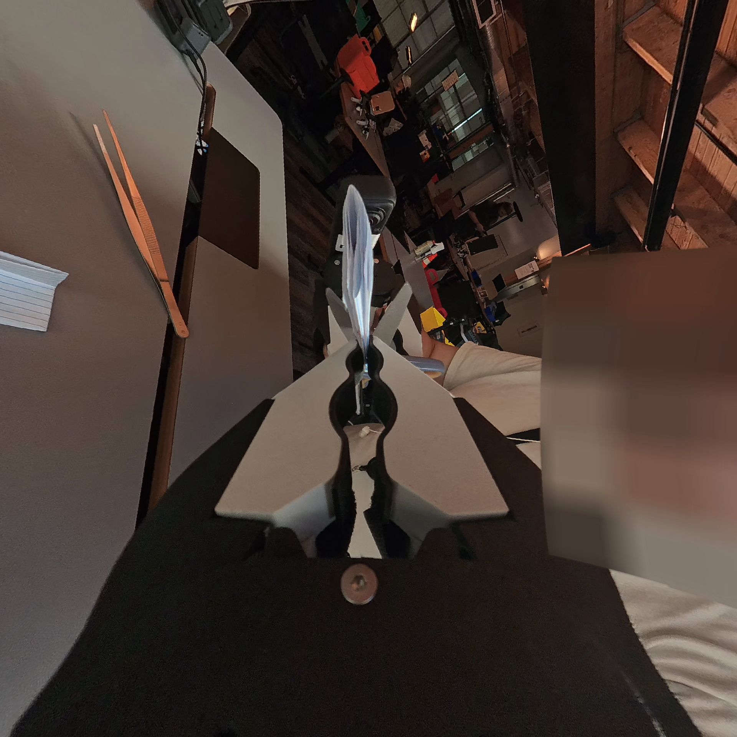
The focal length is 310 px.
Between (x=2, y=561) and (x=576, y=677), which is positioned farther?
(x=2, y=561)

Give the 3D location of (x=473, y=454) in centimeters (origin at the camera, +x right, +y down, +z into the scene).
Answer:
(2.6, 2.1, 7.7)

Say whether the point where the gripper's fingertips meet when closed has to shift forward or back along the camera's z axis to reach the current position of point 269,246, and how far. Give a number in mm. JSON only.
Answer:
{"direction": "forward", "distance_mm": 382}

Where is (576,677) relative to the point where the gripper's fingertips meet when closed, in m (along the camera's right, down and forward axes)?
(0.028, 0.055, -0.112)

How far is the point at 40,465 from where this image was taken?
0.724ft

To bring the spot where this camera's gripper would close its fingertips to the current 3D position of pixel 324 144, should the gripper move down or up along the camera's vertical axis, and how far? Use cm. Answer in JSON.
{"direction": "up", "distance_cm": 273.3}

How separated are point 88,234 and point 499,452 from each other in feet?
1.34

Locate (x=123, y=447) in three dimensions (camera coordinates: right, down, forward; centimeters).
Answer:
(-20.9, 6.7, 26.4)

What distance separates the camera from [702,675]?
25.1cm

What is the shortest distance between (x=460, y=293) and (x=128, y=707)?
303.4cm

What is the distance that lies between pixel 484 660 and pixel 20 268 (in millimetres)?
347

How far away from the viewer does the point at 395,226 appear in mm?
2649

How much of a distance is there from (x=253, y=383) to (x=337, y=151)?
184.23 inches

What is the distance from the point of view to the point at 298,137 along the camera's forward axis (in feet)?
10.82

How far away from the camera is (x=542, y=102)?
12.437 ft

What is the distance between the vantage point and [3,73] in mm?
290

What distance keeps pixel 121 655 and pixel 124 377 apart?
30.8cm

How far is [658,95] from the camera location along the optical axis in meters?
3.57

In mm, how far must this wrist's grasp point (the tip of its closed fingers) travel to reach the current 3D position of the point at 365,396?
35

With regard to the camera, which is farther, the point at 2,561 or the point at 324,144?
the point at 324,144

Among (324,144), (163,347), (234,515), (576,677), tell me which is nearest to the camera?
(576,677)

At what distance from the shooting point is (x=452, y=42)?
496.2cm

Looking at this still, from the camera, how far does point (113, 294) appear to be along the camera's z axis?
30.1cm

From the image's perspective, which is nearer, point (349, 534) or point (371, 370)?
point (371, 370)

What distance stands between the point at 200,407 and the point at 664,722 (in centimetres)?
36.6

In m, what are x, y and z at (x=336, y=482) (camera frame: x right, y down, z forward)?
(-0.007, 0.026, 0.071)

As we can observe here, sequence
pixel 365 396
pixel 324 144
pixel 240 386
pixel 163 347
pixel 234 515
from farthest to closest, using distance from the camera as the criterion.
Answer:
pixel 324 144 > pixel 240 386 > pixel 163 347 > pixel 365 396 > pixel 234 515
